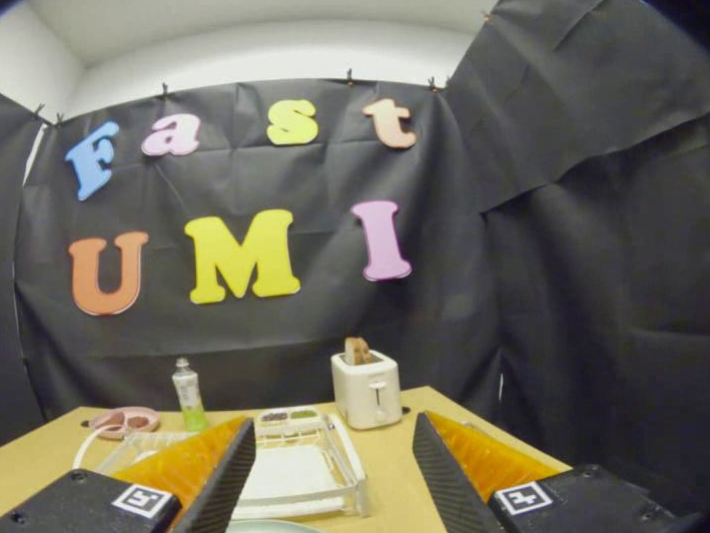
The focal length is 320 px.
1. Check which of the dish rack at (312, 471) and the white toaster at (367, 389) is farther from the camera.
The white toaster
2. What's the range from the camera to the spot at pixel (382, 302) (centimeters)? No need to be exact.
104 cm
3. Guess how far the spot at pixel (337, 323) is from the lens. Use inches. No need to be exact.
39 in
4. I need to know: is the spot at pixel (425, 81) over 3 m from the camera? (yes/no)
No
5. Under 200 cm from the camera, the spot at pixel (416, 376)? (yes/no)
Yes
